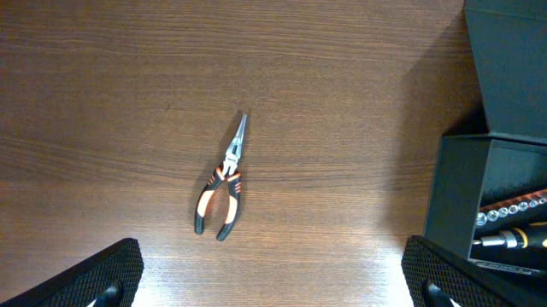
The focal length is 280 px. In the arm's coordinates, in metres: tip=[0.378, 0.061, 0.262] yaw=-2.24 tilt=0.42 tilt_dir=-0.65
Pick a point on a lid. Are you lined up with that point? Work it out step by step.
Lid: pixel (506, 21)
Where the gripper would land: (274, 172)
Error right in the image: about 0.291 m
Error up in the image: about 0.197 m
Image right, in the arm's axes = (cos(yaw), sin(yaw)) = (cos(-2.24), sin(-2.24)) = (-0.620, -0.784)
Image up, in the arm's axes = (-sin(yaw), cos(yaw)) = (0.784, -0.620)
Move = error right * image right + error up * image up = 0.291 * (-0.620, -0.784) + 0.197 * (0.784, -0.620) = (-0.026, -0.350) m
New position = tip + move = (0.378, 0.061) + (-0.026, -0.350) = (0.352, -0.289) m
Distance to move = sqrt((-0.026)^2 + (-0.350)^2) = 0.351 m
Lined up (within 0.02 m)? 0.351 >= 0.02, so no
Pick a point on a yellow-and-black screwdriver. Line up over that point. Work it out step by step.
Yellow-and-black screwdriver: pixel (517, 238)
Where the gripper would land: (274, 172)
Error right in the image: about 0.308 m
Error up in the image: about -0.079 m
Image right, in the arm's axes = (cos(yaw), sin(yaw)) = (cos(-2.24), sin(-2.24)) = (-0.620, -0.784)
Image up, in the arm's axes = (-sin(yaw), cos(yaw)) = (0.784, -0.620)
Move = error right * image right + error up * image up = 0.308 * (-0.620, -0.784) + (-0.079) * (0.784, -0.620) = (-0.253, -0.192) m
New position = tip + move = (0.378, 0.061) + (-0.253, -0.192) = (0.125, -0.131) m
Distance to move = sqrt((-0.253)^2 + (-0.192)^2) = 0.318 m
Lined up already (within 0.02 m)? 0.318 >= 0.02, so no
